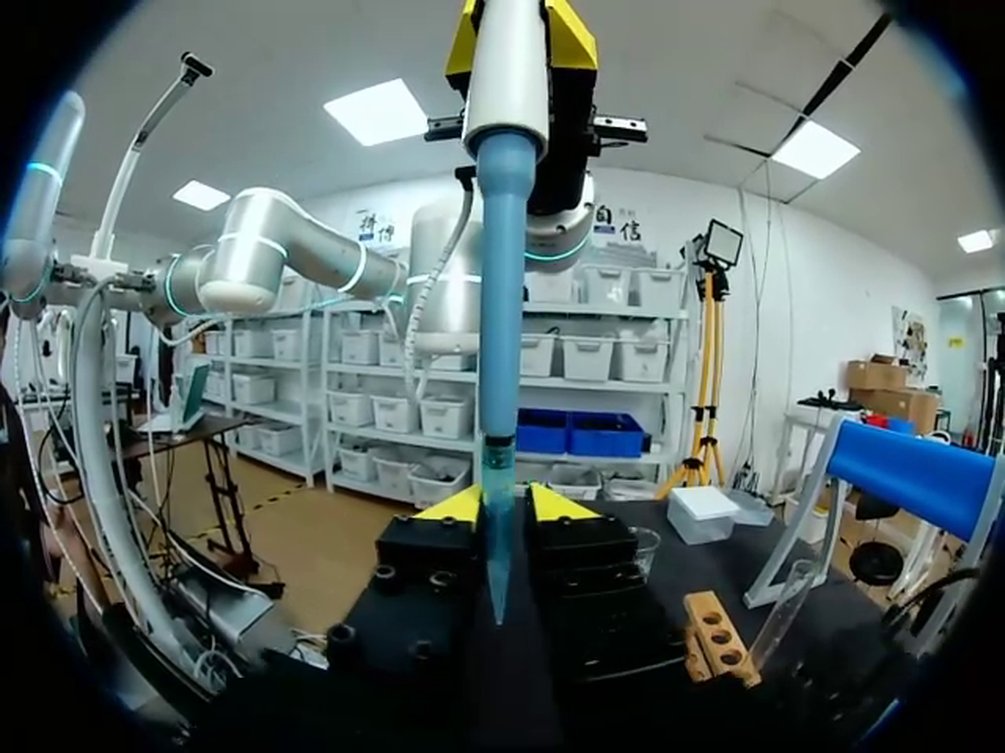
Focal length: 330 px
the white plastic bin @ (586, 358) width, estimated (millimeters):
244
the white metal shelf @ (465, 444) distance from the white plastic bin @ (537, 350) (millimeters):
701
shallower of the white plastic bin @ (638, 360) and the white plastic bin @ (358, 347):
white plastic bin @ (638, 360)
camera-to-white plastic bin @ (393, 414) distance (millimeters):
2009
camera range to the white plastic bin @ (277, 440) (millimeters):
2251
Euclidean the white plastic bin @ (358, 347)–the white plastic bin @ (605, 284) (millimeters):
1615
